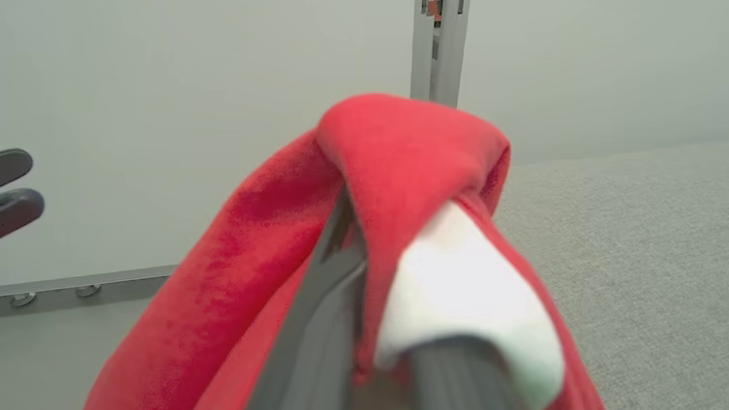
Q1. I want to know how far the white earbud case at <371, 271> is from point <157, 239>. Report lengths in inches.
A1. No white earbud case visible.

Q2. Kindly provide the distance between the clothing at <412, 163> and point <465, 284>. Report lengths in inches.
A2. 1.0 in.

